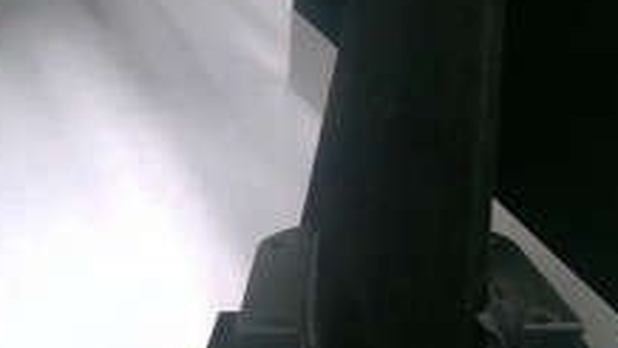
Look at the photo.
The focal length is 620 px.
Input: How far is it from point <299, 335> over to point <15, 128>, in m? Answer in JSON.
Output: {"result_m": 0.183}
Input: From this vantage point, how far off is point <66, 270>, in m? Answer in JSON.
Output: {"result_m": 0.179}
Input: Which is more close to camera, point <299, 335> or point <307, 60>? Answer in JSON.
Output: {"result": "point <299, 335>"}
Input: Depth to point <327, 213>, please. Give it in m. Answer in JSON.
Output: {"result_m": 0.099}
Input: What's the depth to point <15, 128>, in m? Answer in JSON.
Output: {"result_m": 0.220}
